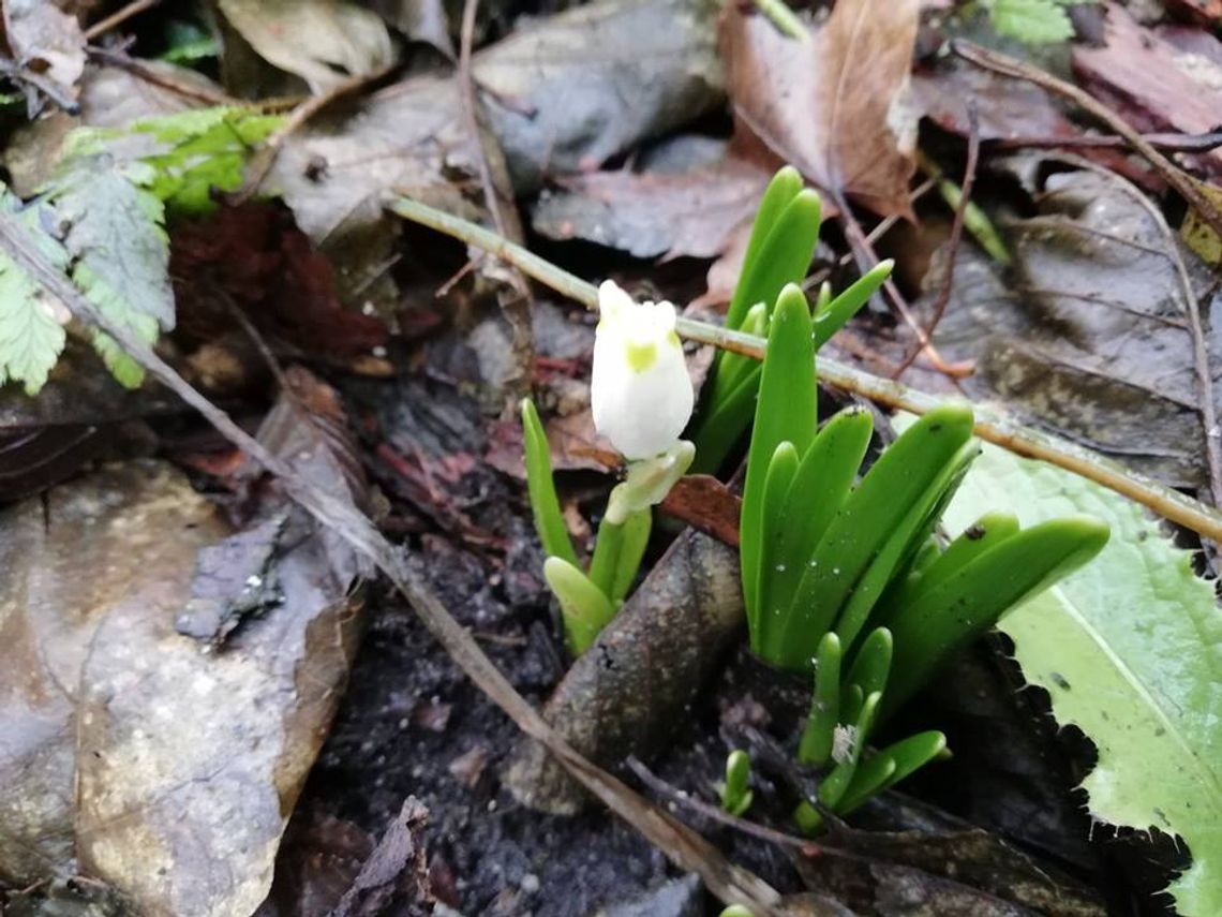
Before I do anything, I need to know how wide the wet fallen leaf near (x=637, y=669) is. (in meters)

0.015 meters

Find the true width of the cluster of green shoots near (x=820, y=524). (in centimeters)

5.1 centimeters

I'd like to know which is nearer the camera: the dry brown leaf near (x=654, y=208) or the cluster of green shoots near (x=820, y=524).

the cluster of green shoots

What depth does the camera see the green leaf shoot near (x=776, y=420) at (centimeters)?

16.3 centimeters

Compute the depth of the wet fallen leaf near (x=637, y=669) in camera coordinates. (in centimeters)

18.6 centimeters

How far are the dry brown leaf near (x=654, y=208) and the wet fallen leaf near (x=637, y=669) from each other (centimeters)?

8.3 centimeters

